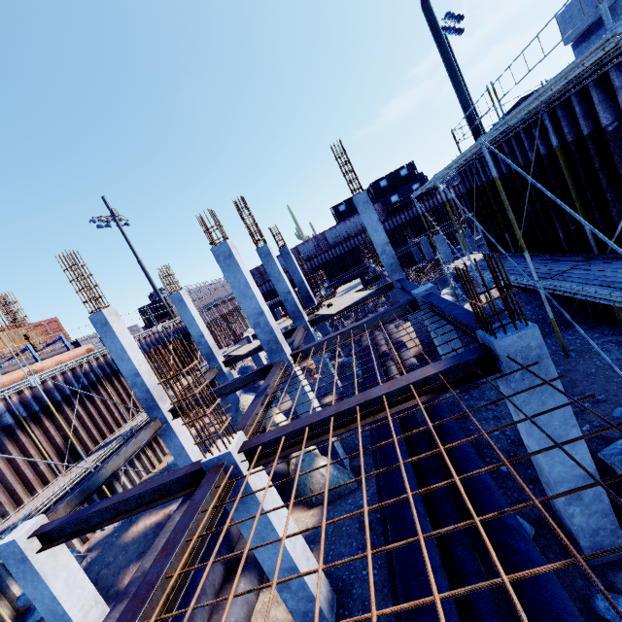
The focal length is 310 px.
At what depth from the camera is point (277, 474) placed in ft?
33.8

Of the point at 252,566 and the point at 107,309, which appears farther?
the point at 107,309

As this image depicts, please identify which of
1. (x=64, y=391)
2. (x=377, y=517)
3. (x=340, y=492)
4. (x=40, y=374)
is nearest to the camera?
(x=377, y=517)

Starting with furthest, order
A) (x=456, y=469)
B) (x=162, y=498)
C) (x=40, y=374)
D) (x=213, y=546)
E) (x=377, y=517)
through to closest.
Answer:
1. (x=40, y=374)
2. (x=377, y=517)
3. (x=213, y=546)
4. (x=456, y=469)
5. (x=162, y=498)

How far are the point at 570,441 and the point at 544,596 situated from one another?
2699 millimetres

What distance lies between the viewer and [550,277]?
8039mm

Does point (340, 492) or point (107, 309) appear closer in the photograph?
point (340, 492)

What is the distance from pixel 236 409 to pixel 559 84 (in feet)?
53.4

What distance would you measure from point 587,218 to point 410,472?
7700 mm

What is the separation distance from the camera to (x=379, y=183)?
134 feet

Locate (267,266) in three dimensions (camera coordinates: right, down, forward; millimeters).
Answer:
(-2034, -2079, 14625)

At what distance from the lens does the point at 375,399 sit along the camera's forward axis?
5.01 m

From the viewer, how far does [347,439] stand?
12.7 m

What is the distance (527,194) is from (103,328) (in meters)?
14.3

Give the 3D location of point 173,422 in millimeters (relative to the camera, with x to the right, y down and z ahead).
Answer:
(-4950, 4006, 11195)

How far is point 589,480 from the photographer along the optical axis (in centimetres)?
460

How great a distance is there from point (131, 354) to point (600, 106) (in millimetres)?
14012

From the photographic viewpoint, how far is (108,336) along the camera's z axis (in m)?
10.6

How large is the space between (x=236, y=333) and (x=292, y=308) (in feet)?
64.3

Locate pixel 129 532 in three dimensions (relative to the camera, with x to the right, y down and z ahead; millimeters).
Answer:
(-6502, 7931, 11156)

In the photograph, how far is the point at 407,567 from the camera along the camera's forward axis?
4.28m

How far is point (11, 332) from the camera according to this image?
1788cm

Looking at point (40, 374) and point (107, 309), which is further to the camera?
point (40, 374)
